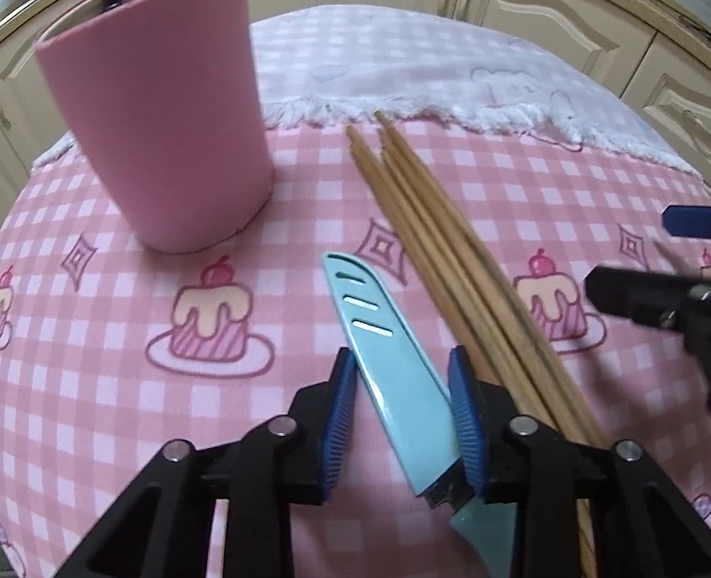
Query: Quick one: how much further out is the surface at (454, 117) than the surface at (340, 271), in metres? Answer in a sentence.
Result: The difference in camera distance, the surface at (454, 117) minus the surface at (340, 271), is 0.046 metres.
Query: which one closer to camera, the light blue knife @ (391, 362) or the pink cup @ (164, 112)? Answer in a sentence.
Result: Of the two, the light blue knife @ (391, 362) and the pink cup @ (164, 112), the one nearest the camera is the pink cup.
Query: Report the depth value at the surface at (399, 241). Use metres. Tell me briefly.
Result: The surface at (399, 241) sits 0.154 metres from the camera.
